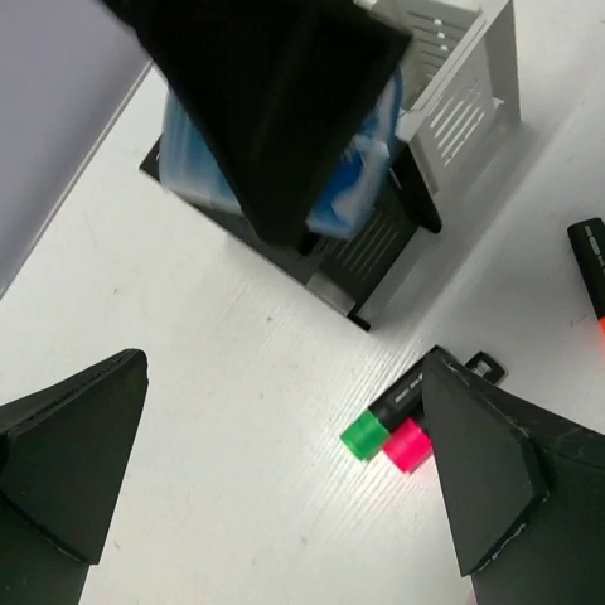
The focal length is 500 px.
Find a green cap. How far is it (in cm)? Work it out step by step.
Pixel: (363, 437)
Edge pixels: (350, 451), (379, 423)
Span in pixels = sqrt((379 - 350)^2 + (451 - 423)^2) = 40 px
Physical span: about 3.1 cm
Distance from the camera = focal length * physical span / span in pixels = 500 * 3.1 / 40 = 38.8 cm
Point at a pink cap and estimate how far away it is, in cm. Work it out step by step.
Pixel: (407, 446)
Edge pixels: (394, 432), (423, 460)
Span in pixels = sqrt((423 - 394)^2 + (460 - 432)^2) = 40 px
Physical span: about 2.8 cm
Distance from the camera = focal length * physical span / span in pixels = 500 * 2.8 / 40 = 35.0 cm
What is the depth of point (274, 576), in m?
0.392
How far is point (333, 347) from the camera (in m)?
0.424
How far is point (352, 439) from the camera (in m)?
0.380
